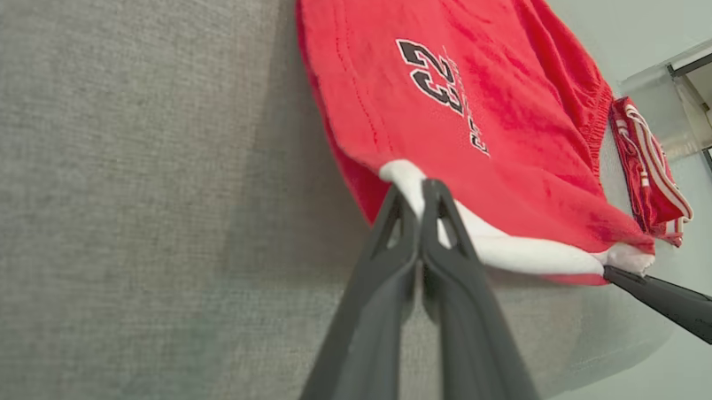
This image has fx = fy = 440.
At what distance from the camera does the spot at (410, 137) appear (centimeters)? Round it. About 18 cm from the camera.
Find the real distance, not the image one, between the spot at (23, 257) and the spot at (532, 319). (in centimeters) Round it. They're about 26 cm apart.
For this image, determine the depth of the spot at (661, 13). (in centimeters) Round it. 95 cm or so.
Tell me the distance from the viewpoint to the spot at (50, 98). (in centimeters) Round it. The depth is 13 cm.
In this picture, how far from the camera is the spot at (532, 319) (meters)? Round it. Depth: 0.28 m.
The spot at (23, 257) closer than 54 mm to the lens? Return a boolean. False
